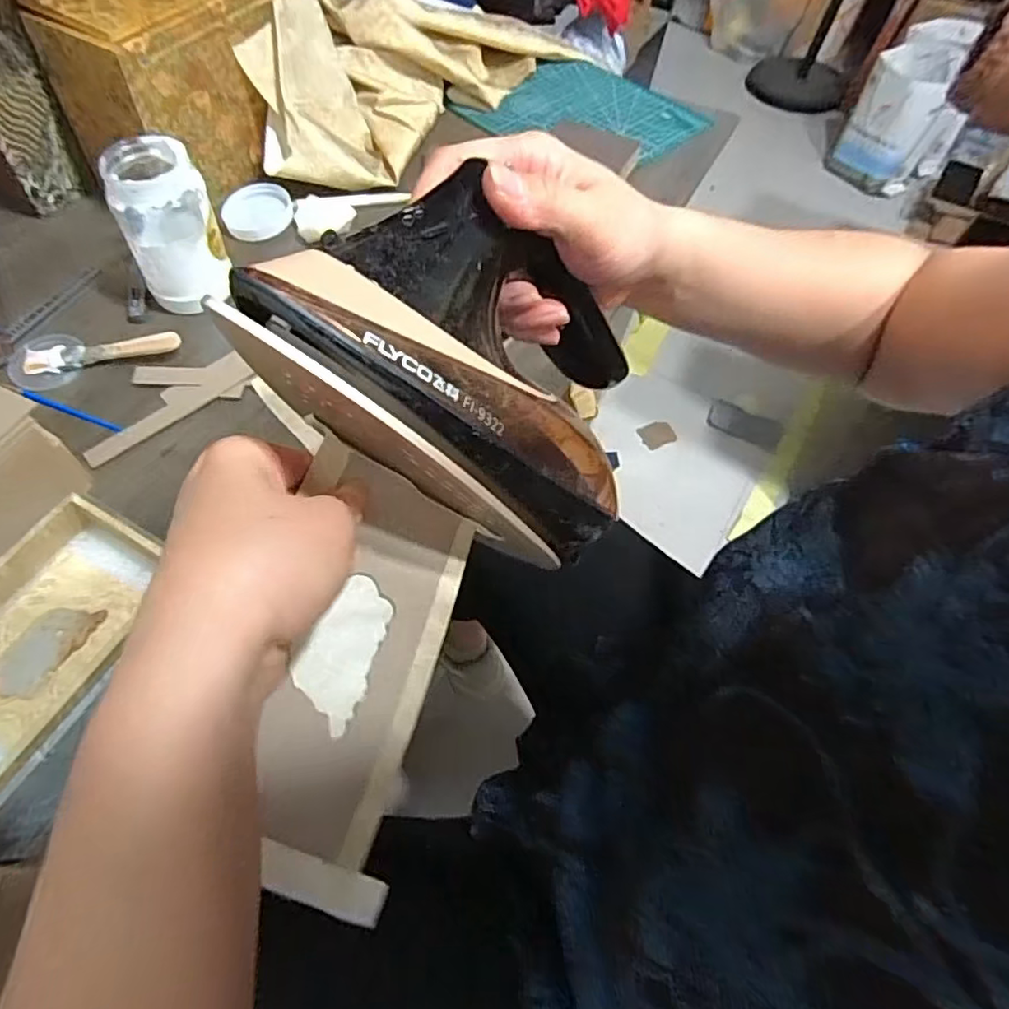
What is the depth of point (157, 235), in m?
0.489
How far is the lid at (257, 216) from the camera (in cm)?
63.0
